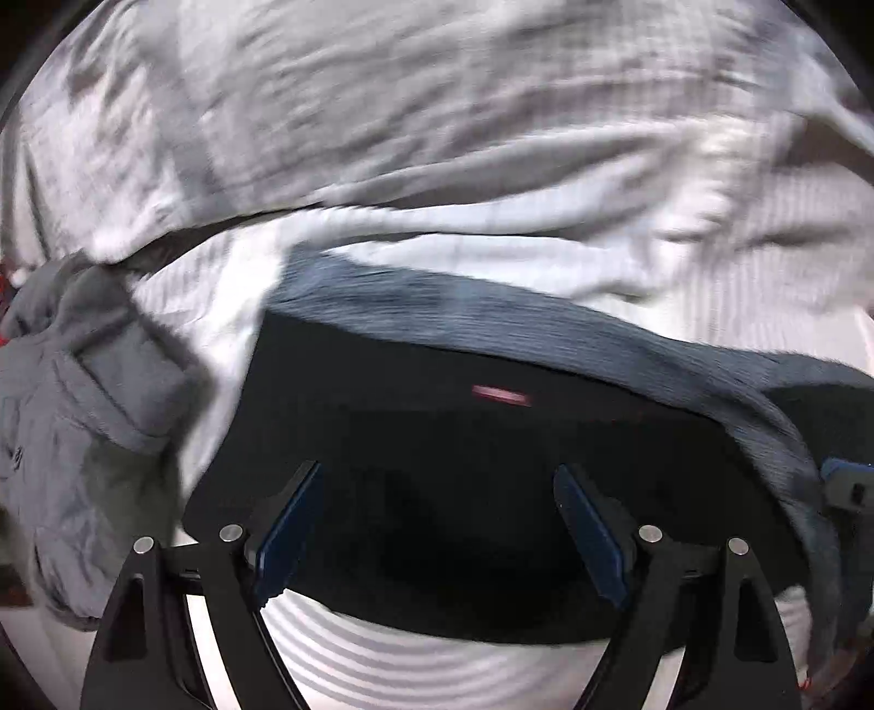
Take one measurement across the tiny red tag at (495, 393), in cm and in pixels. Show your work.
Actual size ≈ 3.4 cm
Edge pixels: (471, 388), (529, 401)
Size in pixels = √((529 - 471)² + (401 - 388)²) = 59 px
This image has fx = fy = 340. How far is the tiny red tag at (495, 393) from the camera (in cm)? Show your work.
Depth = focal length · actual size / size in pixels = 340 · 3.4 / 59 = 19.6 cm
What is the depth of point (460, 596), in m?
0.153
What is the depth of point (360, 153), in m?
0.194
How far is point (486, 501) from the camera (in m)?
0.174
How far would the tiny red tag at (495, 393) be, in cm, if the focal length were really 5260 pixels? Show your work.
Depth = focal length · actual size / size in pixels = 5260 · 3.4 / 59 = 303.1 cm
